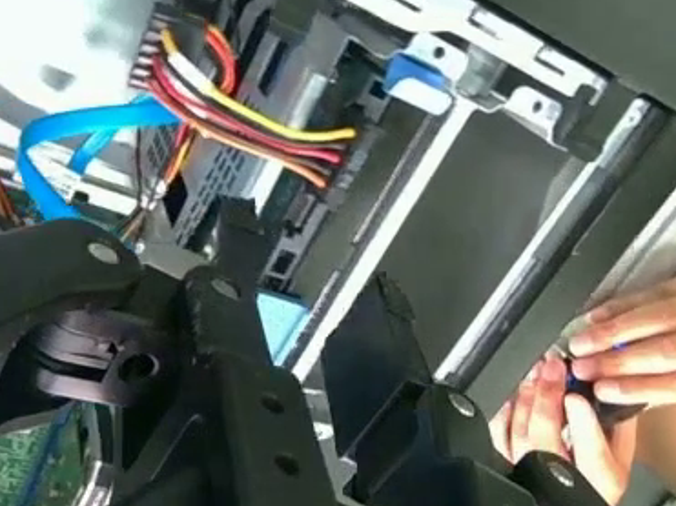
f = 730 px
[request] Check which of the dark plug at (153,51) and the spot at pixel (88,230) is farther from the camera.
[reply] the dark plug at (153,51)
[request] Quick one: depth of the spot at pixel (396,463)?
[reply] approximately 121 mm
[request] From where the camera is, is the spot at pixel (378,153) the more distant one compared to the spot at pixel (467,297)?
[reply] no
[request] Is distance camera to the spot at pixel (243,64) smaller than 600 mm?
[reply] yes
[request] Compute the depth of the spot at pixel (427,131) in camera coordinates.
[reply] approximately 206 mm
[request] Quick sanity check: the spot at pixel (274,60) more than 100 mm out from the camera?
[reply] yes
